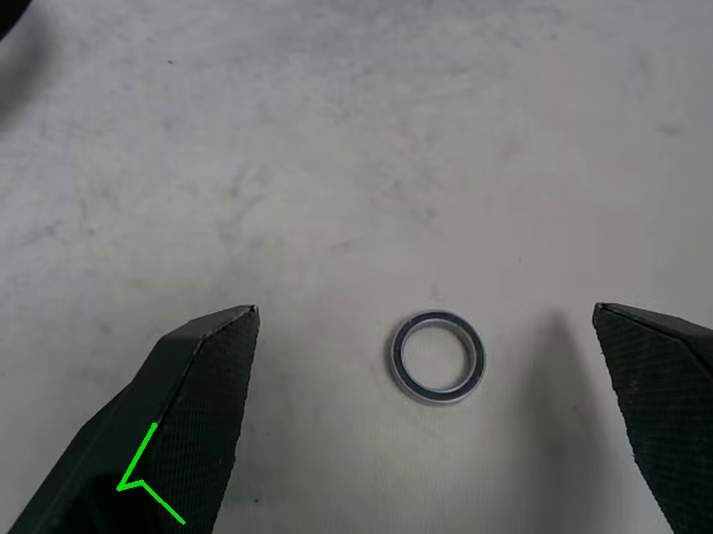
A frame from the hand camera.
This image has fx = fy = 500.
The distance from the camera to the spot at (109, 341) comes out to 114mm.
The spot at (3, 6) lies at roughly 116mm from the camera.
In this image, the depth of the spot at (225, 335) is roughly 84mm.
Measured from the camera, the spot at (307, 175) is 136mm away.
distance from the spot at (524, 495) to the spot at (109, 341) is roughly 96mm
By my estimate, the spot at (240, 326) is 91mm from the camera.
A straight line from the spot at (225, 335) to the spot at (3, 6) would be 97mm long.
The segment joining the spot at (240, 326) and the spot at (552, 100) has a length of 119mm.
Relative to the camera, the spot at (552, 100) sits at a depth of 153mm.
